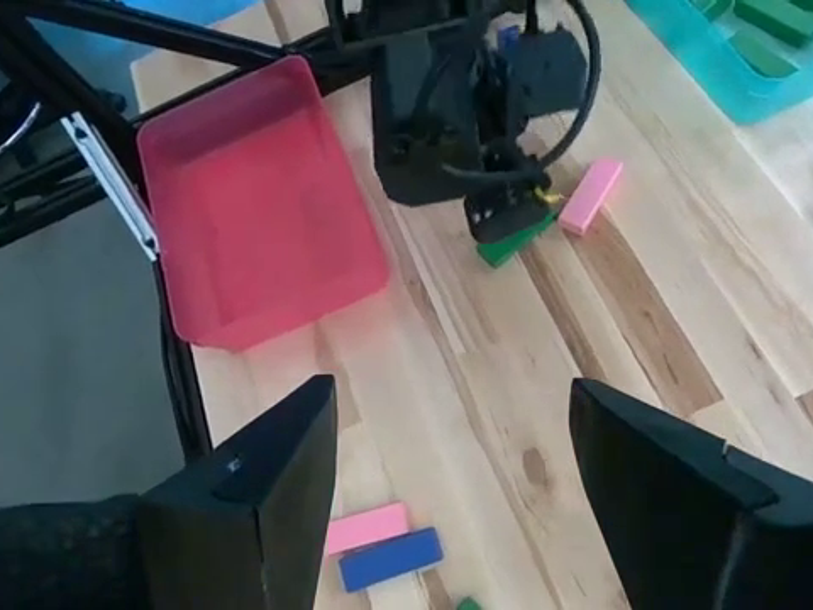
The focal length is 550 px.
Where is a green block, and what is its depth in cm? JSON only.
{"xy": [800, 31], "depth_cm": 50.3}
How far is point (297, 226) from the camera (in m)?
0.548
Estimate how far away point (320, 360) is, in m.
0.492
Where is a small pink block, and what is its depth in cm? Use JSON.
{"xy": [588, 197], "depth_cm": 49.0}
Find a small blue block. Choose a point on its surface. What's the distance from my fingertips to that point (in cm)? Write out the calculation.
Where the fingertips would meet: at (472, 398), depth ≈ 10.9 cm
Small blue block: at (412, 551), depth ≈ 41.0 cm
Forward = object depth - fingertip depth = 41.0 - 10.9 = 30.1 cm
Right of the fingertips ≈ -1.6 cm
Down from the fingertips ≈ 16.6 cm
Total distance = sqrt(forward^2 + right^2 + down^2) = sqrt(30.1^2 + (-1.6)^2 + 16.6^2) = 34.4 cm
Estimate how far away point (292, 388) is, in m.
0.489
